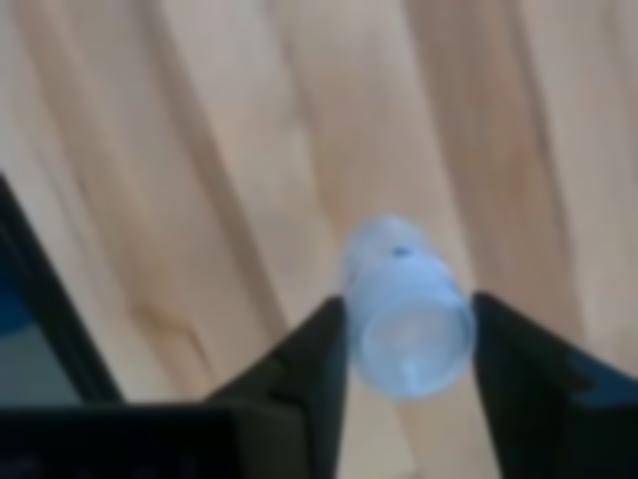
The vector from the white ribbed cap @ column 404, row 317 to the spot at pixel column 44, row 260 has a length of 0.186 meters.
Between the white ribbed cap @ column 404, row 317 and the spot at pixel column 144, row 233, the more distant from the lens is the spot at pixel column 144, row 233.
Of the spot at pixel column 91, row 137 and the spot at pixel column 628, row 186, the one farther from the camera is the spot at pixel column 91, row 137.
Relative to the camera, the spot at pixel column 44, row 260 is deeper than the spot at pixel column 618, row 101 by 0.054 meters.
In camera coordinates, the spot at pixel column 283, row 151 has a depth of 0.183 meters.
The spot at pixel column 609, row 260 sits 0.176 meters from the camera.
